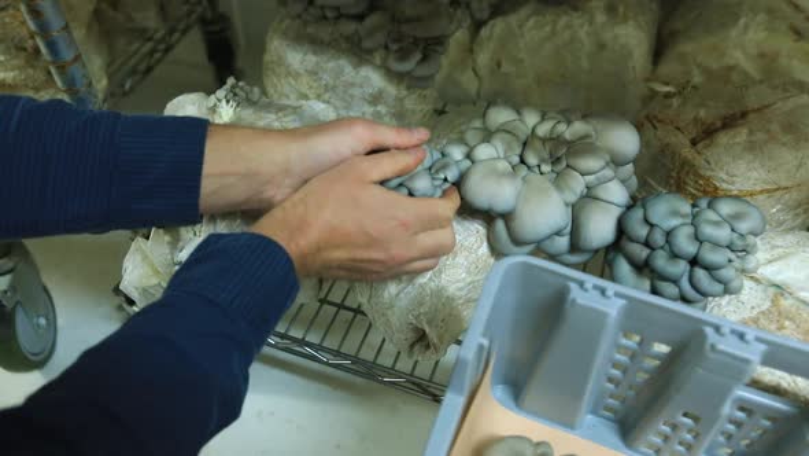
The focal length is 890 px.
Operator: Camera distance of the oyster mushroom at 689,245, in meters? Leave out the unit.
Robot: 0.716
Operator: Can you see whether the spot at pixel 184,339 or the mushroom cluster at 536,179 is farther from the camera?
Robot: mushroom cluster at 536,179
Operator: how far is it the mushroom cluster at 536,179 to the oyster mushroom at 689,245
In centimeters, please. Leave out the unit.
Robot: 13.7
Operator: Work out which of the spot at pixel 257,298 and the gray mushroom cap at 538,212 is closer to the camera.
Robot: spot at pixel 257,298
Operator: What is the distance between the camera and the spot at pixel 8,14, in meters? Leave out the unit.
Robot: 0.988
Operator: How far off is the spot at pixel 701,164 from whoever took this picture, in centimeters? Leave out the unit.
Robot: 82.0
